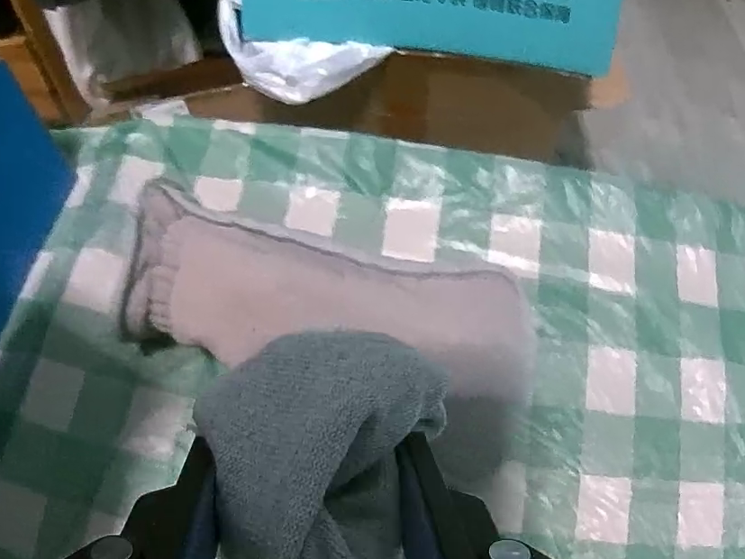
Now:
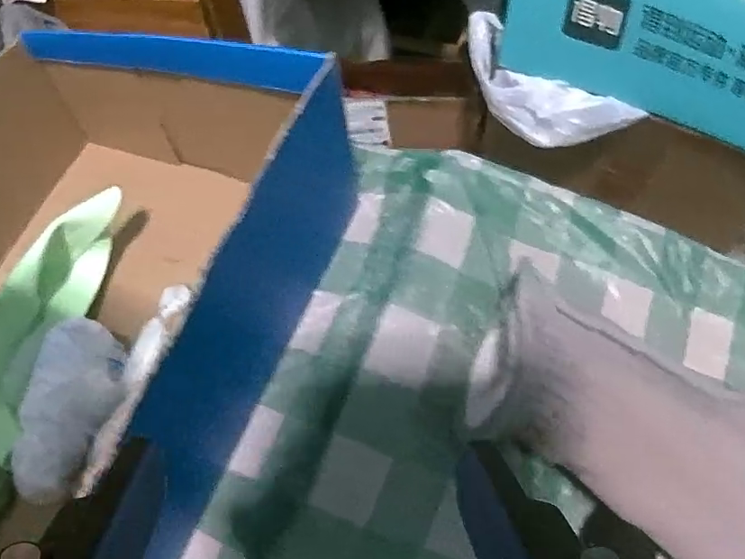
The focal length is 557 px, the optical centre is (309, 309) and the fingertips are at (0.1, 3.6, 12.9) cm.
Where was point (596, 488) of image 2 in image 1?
[222, 361]
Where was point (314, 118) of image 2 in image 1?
out of view
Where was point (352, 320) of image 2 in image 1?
[59, 267]
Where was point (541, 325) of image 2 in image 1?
[162, 226]
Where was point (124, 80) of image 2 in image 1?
out of view
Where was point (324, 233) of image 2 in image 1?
[38, 205]
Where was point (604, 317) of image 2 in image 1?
[276, 220]
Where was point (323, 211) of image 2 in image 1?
[28, 187]
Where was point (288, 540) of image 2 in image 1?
[8, 451]
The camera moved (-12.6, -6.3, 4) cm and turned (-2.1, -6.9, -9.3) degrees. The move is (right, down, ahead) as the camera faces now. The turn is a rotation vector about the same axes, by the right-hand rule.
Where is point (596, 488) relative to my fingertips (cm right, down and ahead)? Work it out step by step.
Match in image 1: (222, 361)
Lens distortion: too large to triangulate
Estimated depth ~ 19.4 cm
Right of the camera ~ 11.5 cm
Down from the camera ~ 7.2 cm
From the fingertips = (right, down, depth) - fingertips = (11.5, 7.2, 19.4) - (0.1, 3.6, 12.9) = (11.4, 3.6, 6.5) cm
Between the fingers? no
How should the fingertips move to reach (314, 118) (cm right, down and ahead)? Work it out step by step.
Match in image 1: out of view, so can't triangulate
Estimated depth ~ 22.0 cm
Right of the camera ~ 0.2 cm
Down from the camera ~ -7.8 cm
From the fingertips = (right, down, depth) - fingertips = (0.2, -7.8, 22.0) - (0.1, 3.6, 12.9) = (0.1, -11.4, 9.1) cm
Between the fingers? no
